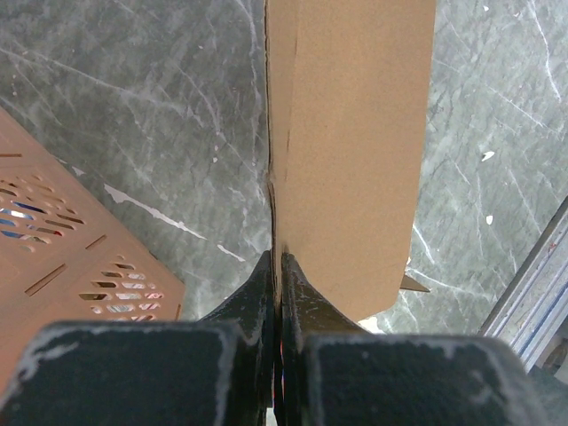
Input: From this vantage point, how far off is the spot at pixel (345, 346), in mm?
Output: I'd estimate 32 millimeters.
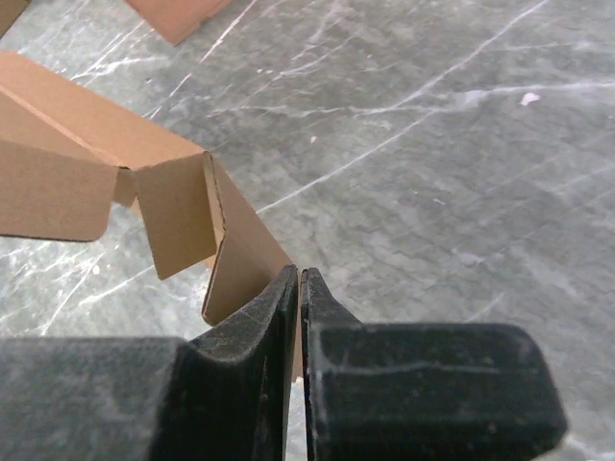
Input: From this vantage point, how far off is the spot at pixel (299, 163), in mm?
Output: I'd estimate 278 millimeters.
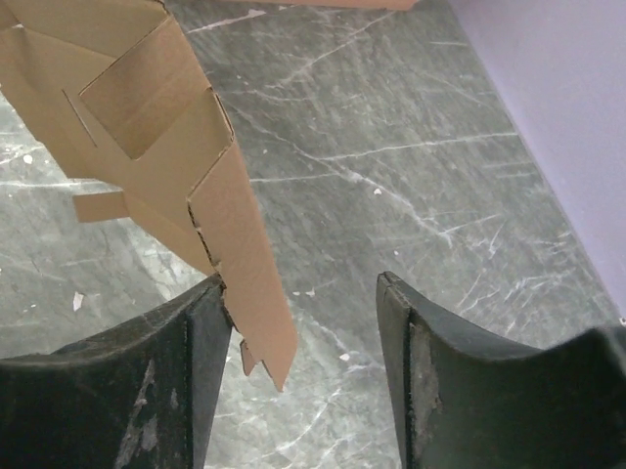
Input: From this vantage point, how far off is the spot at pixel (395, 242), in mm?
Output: I'd estimate 457 millimeters.
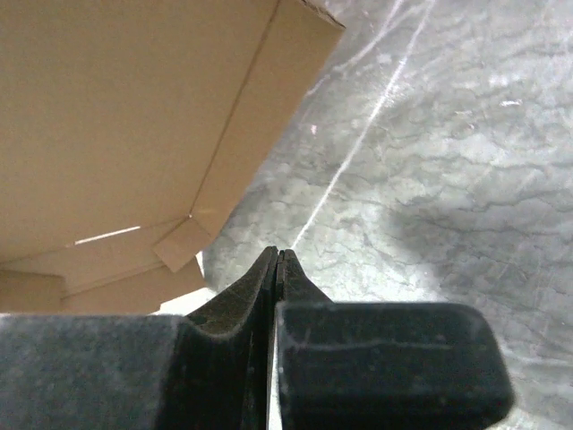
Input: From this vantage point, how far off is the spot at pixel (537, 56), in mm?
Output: I'd estimate 126 millimeters.
